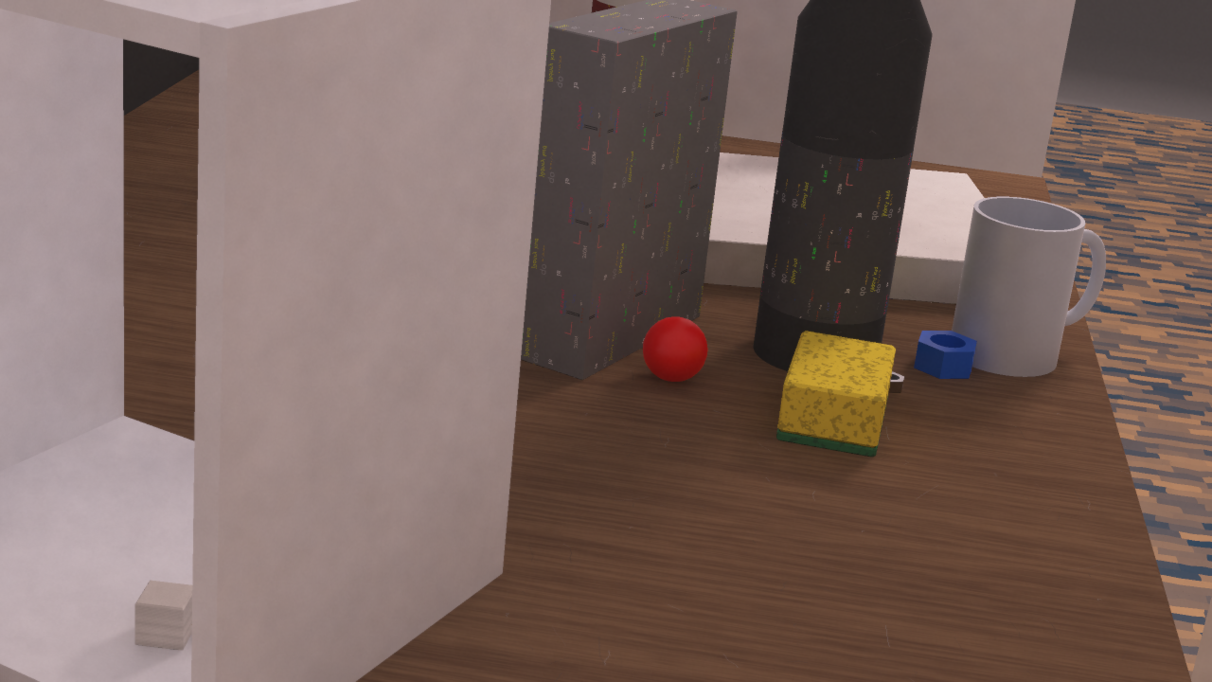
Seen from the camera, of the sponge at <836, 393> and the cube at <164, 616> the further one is the sponge.
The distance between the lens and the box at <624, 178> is 116 centimetres.
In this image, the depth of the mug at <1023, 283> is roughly 124 centimetres.
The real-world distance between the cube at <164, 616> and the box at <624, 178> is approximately 46 centimetres.
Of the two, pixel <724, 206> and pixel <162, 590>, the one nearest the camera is pixel <162, 590>.
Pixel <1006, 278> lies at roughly 125 centimetres from the camera.
